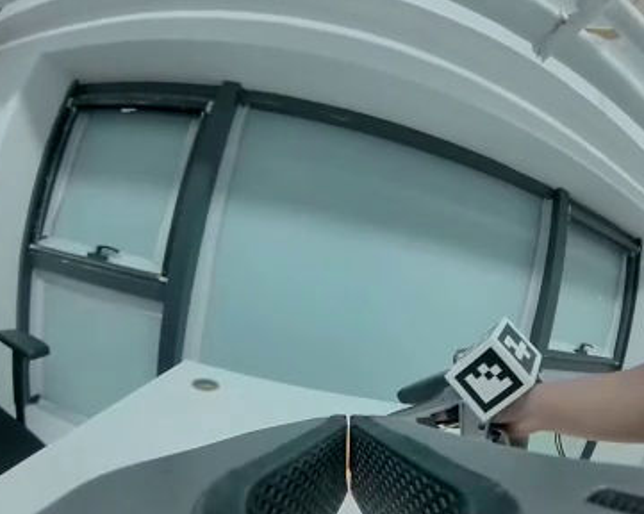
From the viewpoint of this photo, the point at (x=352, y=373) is 1115 mm away.
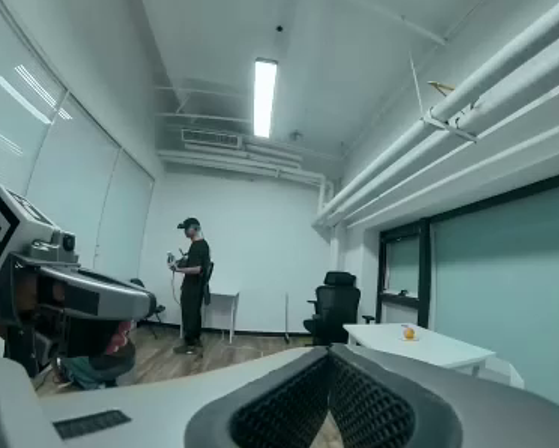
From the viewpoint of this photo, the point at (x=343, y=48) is 1987 mm away.
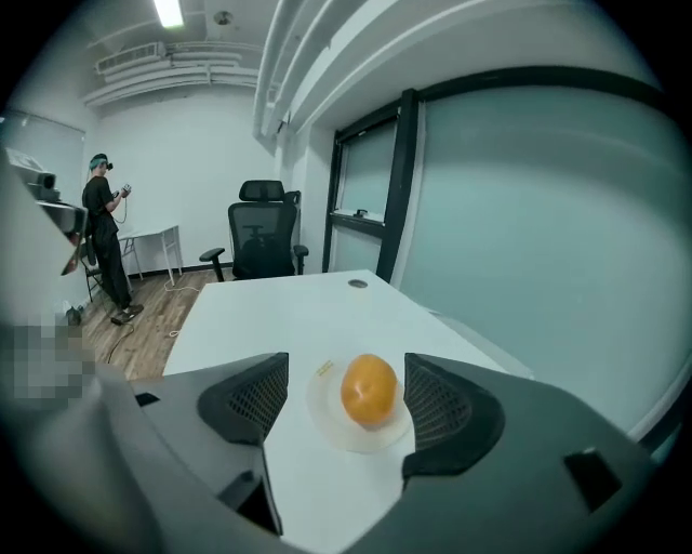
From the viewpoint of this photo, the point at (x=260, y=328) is 327 mm away.
